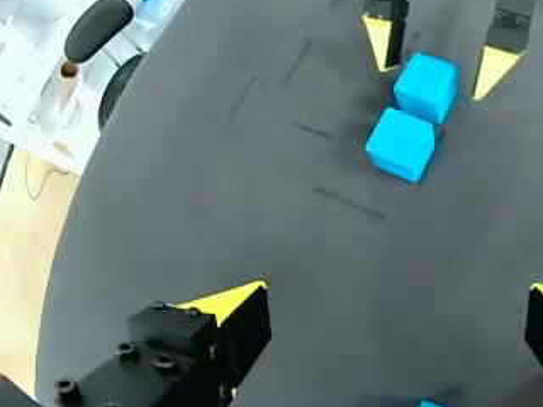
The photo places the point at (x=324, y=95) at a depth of 25.4 cm.
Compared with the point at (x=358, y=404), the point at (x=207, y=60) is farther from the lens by 13.2 cm.
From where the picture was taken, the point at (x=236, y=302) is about 9.9 cm away.
